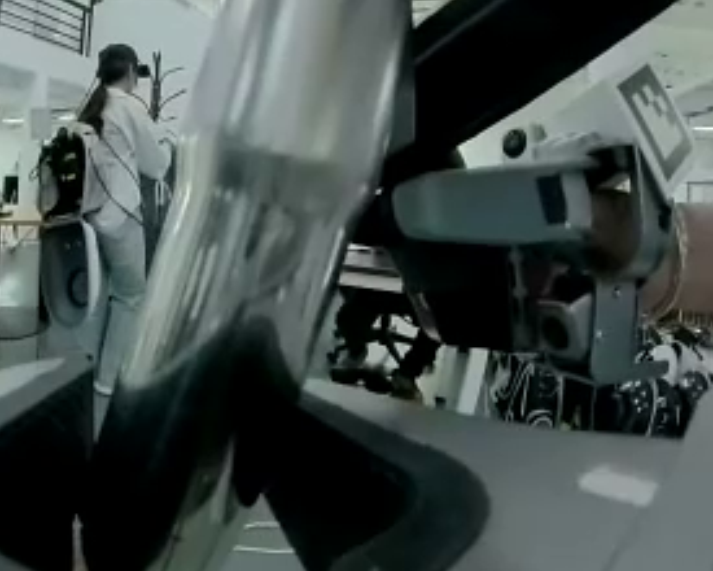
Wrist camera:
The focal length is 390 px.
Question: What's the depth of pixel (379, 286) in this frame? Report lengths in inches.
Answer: Approximately 55.7 in.

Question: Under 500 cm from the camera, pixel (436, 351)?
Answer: yes

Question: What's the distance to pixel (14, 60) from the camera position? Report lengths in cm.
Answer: Close to 284.7 cm.

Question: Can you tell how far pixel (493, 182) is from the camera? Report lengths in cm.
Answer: Estimated at 16.3 cm.

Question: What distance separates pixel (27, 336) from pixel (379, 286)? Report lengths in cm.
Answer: I get 198.7 cm.

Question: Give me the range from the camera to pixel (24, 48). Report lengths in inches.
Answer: Depth: 115.8 in.

